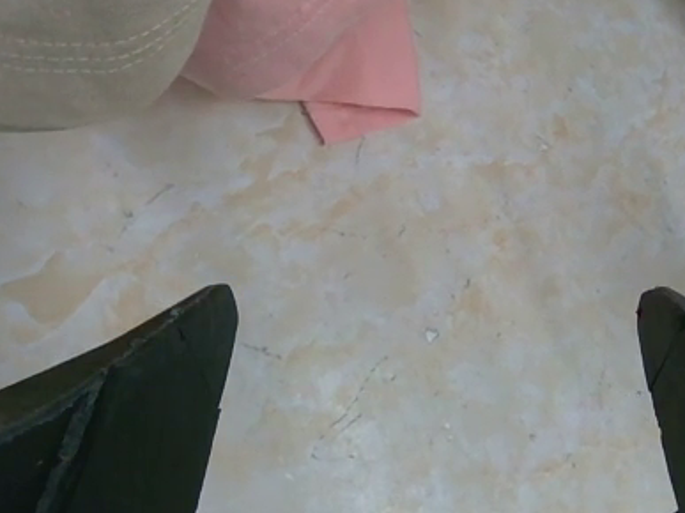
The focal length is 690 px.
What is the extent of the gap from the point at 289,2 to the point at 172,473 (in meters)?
0.13

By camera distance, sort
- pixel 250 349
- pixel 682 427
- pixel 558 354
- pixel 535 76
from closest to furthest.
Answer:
pixel 682 427, pixel 250 349, pixel 558 354, pixel 535 76

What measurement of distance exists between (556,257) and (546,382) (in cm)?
8.7

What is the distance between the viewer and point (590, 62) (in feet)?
1.73

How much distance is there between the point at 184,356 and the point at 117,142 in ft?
0.89

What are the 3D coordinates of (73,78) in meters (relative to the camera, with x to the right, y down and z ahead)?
(-0.053, -0.036, 0.144)

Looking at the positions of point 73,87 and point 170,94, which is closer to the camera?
point 73,87

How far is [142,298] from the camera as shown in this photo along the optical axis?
35.7 cm

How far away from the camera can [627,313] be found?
0.47m

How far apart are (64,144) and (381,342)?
0.640 feet

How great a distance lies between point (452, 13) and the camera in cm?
48.3

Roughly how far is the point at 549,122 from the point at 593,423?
0.705 feet

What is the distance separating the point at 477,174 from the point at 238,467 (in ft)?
0.77

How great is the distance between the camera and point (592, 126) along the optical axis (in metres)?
0.51

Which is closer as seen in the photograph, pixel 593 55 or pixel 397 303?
pixel 397 303

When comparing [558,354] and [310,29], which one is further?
[558,354]

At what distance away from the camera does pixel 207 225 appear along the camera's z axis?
378 mm

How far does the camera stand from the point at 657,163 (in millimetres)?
526

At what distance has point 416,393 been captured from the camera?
1.304 feet

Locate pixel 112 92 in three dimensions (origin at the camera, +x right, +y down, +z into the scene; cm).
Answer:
(-4.7, -3.4, 14.9)

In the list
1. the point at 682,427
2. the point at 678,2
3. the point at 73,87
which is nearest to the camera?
the point at 682,427

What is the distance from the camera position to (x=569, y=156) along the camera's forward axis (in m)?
0.49

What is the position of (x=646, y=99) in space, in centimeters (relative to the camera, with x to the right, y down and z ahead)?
(25.2, -13.0, 54.1)
